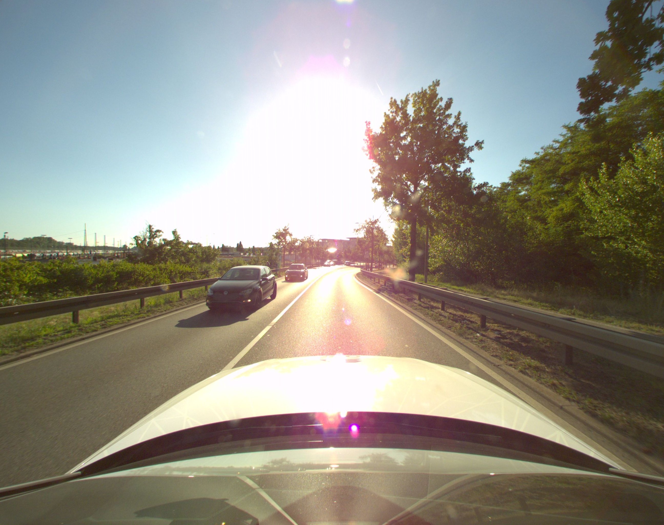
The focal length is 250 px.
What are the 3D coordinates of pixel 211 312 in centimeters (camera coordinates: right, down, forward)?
(-393, 160, 782)

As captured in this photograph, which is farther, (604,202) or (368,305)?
(604,202)

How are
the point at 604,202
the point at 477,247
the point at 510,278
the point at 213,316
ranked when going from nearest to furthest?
the point at 213,316, the point at 604,202, the point at 510,278, the point at 477,247

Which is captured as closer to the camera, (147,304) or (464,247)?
(147,304)

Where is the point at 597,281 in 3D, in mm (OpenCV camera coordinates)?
(10997, 829, 10477)

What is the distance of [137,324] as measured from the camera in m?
6.40

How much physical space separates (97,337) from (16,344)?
1.10 meters

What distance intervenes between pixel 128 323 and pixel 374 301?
7628 mm

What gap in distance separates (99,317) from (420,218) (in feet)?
36.3

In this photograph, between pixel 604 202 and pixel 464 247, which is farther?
pixel 464 247

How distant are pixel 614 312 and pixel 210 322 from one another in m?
11.8

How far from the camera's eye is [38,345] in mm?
4528

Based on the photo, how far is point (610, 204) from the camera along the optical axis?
9.79m

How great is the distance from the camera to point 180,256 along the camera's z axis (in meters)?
21.3

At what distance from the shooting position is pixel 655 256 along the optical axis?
9.59 m

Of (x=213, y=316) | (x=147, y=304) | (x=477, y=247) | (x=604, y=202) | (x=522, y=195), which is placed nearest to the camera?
(x=213, y=316)

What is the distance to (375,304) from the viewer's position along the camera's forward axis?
8965 millimetres

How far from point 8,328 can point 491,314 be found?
958cm

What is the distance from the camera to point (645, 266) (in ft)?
35.7

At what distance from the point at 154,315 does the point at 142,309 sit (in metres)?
0.50

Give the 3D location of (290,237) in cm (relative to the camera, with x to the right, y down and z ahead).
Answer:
(-694, -348, 3743)

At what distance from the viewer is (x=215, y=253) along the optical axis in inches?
972

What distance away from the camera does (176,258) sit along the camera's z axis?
22.4 m
